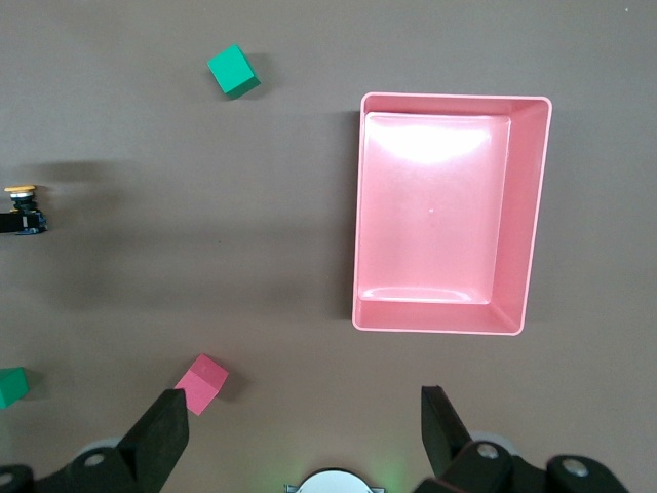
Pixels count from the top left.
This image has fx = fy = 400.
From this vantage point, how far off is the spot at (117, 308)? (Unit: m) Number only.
0.68
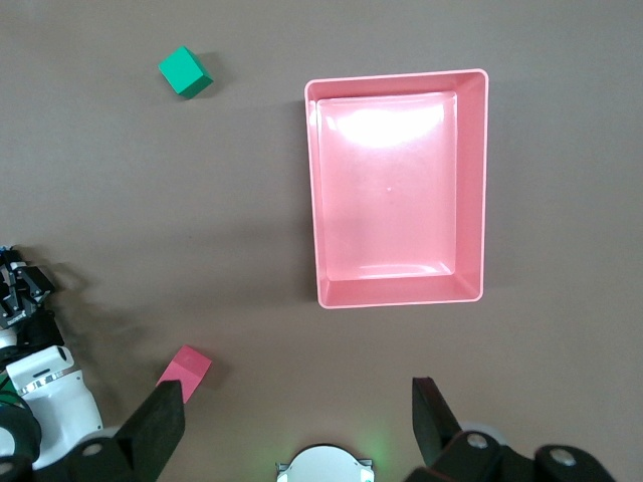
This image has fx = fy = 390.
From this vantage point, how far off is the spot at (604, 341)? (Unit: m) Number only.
0.68
